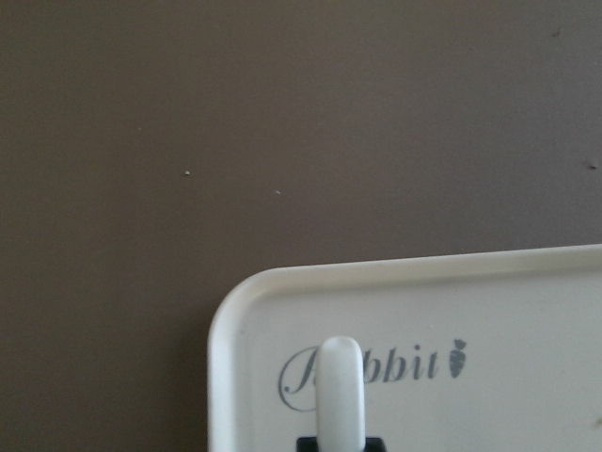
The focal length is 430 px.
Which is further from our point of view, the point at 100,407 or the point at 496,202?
the point at 496,202

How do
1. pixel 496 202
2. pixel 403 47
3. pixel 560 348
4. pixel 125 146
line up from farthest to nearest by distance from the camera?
pixel 403 47
pixel 125 146
pixel 496 202
pixel 560 348

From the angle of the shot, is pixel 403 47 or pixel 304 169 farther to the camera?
pixel 403 47

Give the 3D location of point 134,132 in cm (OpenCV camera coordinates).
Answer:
(-9.8, -5.4, 25.4)

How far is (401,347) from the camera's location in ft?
0.657

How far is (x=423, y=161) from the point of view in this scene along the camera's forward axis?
240 mm

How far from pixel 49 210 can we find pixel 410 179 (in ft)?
0.647

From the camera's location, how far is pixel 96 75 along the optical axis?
10.65 inches

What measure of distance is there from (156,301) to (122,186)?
0.069 meters

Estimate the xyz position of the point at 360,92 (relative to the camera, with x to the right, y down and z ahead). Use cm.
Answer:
(3.5, -7.8, 25.8)

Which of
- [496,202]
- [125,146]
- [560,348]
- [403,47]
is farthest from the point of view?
[403,47]

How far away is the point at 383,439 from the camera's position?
0.612ft

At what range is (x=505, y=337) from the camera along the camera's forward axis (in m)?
0.200

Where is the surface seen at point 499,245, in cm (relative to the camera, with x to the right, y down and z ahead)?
(10.0, 1.0, 22.0)

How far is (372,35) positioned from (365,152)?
86mm

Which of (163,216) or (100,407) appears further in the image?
(163,216)

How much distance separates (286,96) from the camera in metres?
0.259

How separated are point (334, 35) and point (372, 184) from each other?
0.108m

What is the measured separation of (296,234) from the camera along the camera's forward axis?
226mm

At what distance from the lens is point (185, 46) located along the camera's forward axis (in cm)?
27.7

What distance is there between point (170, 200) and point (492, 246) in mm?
170

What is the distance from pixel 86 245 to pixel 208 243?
65 millimetres

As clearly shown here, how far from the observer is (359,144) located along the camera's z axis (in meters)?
0.245
